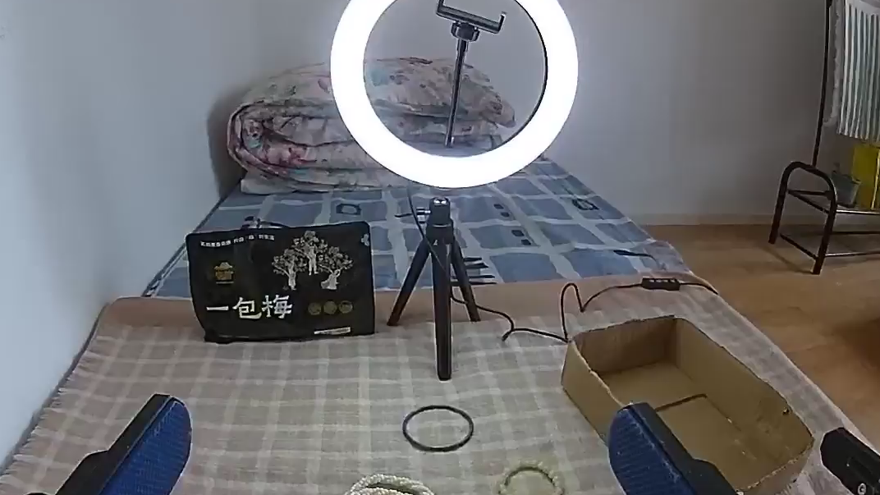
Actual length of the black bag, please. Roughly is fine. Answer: about 9in
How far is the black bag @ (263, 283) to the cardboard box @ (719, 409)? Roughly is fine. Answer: about 22in
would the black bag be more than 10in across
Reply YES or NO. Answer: NO
